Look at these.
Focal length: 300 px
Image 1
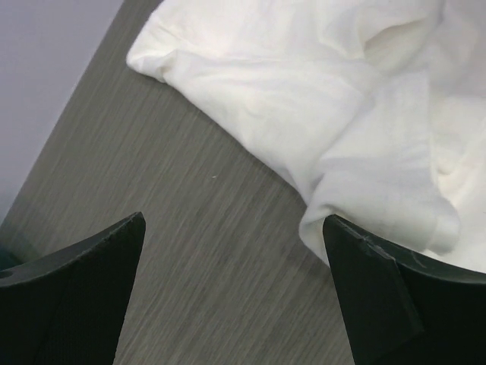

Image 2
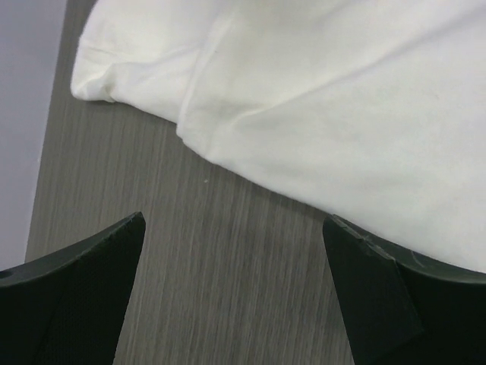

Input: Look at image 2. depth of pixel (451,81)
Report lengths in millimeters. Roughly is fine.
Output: Its depth is about 160 millimeters.
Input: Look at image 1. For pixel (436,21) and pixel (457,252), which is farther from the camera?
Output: Pixel (436,21) is the more distant one.
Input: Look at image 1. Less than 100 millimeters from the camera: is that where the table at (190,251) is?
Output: No.
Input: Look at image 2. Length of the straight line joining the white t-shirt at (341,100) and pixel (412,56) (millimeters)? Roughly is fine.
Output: That's roughly 44 millimeters.
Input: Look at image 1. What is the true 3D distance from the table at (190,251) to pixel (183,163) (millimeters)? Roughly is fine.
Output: The distance is about 85 millimeters.
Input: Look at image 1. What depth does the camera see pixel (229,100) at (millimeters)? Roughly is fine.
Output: Maybe 250 millimeters.
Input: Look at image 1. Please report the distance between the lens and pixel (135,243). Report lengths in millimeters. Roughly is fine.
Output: Looks like 136 millimeters.
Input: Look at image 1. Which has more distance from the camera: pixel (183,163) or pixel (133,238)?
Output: It would be pixel (183,163).
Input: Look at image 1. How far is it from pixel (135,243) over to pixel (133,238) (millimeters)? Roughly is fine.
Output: I'd say 3 millimeters.
